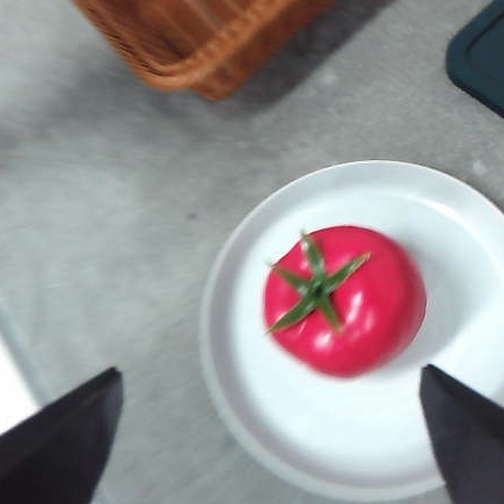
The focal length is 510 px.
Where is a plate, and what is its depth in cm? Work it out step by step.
Position in the image: (490, 328)
Opposite edges: (239, 442), (501, 212)
Apparent size = √((501 - 239)² + (442 - 212)²) = 349 px
Physical size ≈ 19.1 cm
Depth = focal length × physical size / apparent size = 510 × 19.1 / 349 = 27.9 cm
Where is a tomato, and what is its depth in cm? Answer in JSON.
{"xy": [344, 298], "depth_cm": 24.3}
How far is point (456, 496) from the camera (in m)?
0.104
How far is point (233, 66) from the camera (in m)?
0.360
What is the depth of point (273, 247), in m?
0.327
